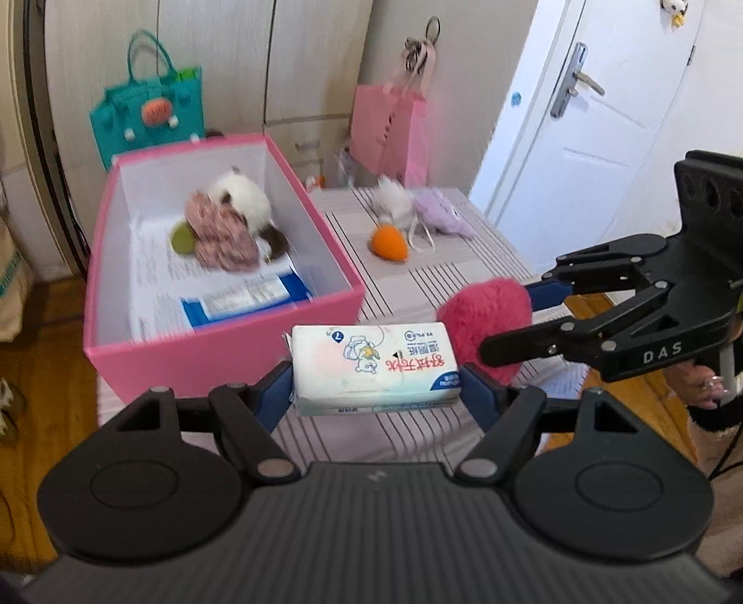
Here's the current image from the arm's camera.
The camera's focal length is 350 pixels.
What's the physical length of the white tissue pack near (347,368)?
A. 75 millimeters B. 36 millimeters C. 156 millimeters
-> A
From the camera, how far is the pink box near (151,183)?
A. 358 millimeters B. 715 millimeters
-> A
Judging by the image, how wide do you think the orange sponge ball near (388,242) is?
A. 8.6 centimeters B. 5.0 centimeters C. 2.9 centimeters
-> B
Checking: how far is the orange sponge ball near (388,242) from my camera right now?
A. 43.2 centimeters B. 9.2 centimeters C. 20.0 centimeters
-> A
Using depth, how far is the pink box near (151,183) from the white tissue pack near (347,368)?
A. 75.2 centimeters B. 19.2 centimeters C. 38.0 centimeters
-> C
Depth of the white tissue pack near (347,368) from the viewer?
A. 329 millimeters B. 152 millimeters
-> B
